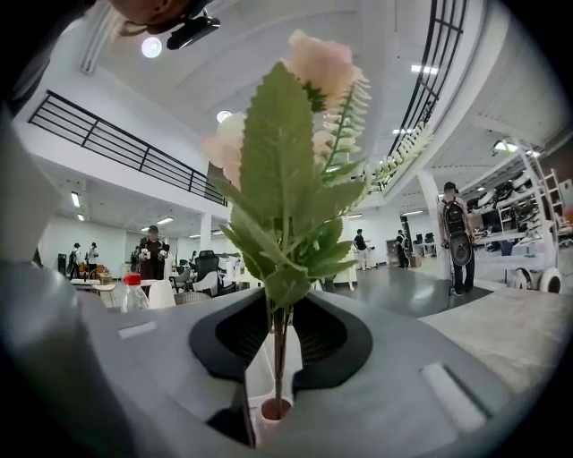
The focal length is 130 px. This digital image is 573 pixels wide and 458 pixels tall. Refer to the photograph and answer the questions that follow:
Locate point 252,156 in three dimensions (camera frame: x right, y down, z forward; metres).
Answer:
(-0.020, -0.040, 0.072)

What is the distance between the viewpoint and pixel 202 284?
60.70 inches

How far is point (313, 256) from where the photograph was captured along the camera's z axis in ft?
0.306

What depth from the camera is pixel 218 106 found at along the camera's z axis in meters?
3.510

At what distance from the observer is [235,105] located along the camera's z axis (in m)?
3.614

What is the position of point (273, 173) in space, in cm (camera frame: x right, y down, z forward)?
(-0.8, -2.9, 7.3)

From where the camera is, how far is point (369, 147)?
16.199ft

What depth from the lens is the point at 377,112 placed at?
3.372m

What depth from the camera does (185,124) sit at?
11.679 ft

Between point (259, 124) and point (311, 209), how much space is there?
0.195 ft

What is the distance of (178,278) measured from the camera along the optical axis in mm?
2060

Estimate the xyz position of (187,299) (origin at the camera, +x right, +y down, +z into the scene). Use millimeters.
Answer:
(-812, 608, 882)

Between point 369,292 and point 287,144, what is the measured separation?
3078 millimetres

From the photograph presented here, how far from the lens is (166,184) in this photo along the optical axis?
2745 mm

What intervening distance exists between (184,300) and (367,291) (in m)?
3.020
